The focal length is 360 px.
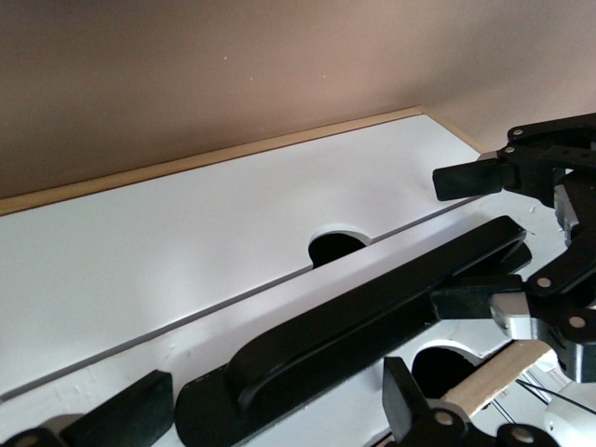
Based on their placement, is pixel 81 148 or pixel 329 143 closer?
pixel 81 148

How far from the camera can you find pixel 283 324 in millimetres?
151

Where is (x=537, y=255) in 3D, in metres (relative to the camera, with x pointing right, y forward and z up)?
(0.142, 0.214, -0.017)

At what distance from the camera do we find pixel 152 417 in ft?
0.432

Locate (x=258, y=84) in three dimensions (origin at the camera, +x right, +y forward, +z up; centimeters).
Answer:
(-2.8, 23.4, 9.3)

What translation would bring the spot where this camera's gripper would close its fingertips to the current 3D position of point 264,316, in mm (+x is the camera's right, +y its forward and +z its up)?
(-7, 11, 19)

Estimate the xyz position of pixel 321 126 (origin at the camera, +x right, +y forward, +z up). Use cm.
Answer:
(1.7, 29.3, 8.2)

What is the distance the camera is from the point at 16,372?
0.488 feet

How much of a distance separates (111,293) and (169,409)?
0.219ft

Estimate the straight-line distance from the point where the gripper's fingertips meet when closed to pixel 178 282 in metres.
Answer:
0.067

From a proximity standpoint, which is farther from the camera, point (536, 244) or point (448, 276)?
point (536, 244)

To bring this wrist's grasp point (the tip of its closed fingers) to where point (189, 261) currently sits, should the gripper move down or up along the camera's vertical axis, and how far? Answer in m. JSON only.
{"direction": "up", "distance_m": 0.044}

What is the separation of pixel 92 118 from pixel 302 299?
0.148m

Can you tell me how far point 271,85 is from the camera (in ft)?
0.788

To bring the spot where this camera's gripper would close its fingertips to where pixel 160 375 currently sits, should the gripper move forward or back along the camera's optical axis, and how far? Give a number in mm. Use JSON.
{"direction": "back", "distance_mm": 22}

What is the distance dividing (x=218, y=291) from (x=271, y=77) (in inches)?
5.63

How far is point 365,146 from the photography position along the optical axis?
0.948ft

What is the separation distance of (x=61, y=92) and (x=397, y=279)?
18.7 cm

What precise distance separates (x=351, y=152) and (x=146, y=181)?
0.150 metres

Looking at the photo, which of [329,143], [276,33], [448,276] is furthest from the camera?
[329,143]

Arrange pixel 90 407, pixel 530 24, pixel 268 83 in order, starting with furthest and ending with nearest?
pixel 530 24 > pixel 268 83 > pixel 90 407

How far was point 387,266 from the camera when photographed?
0.200 metres

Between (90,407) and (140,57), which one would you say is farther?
(140,57)

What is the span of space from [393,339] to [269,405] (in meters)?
0.065

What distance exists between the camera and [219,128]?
9.50 inches

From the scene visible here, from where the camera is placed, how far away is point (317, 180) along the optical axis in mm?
255

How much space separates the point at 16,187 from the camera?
19.7 centimetres
